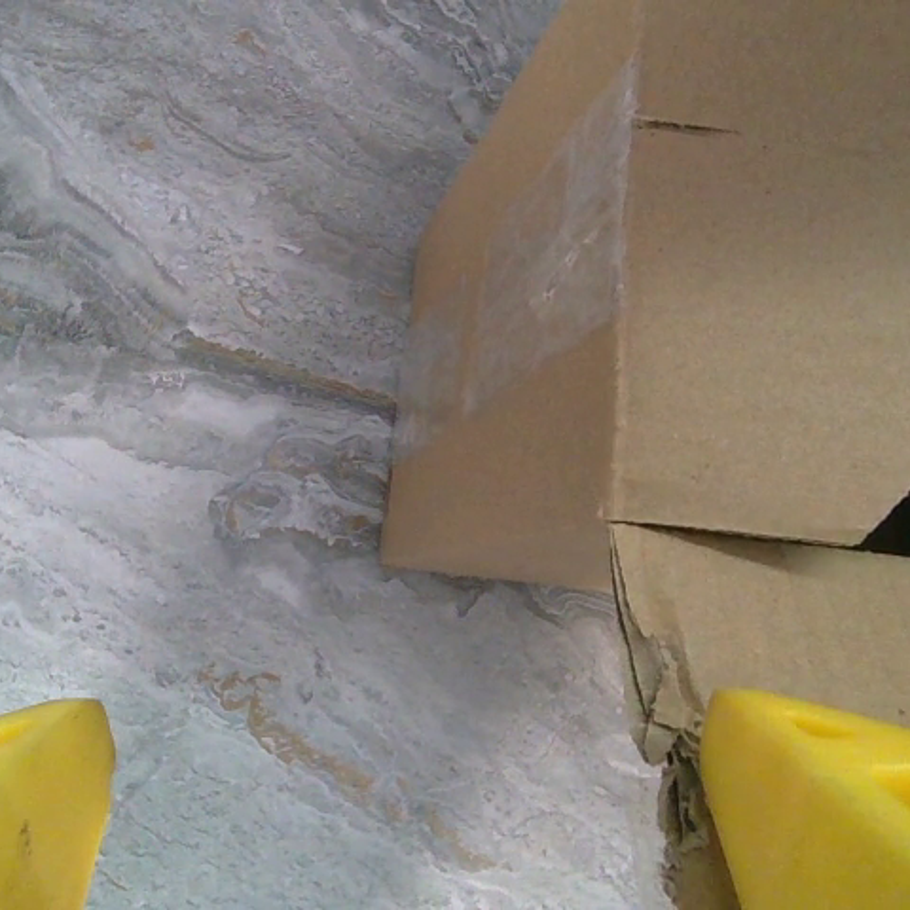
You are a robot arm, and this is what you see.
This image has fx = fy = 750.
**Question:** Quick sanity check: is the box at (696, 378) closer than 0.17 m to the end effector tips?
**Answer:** Yes

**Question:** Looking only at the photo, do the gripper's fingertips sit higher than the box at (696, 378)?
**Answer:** No

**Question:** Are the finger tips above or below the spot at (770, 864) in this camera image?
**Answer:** Above

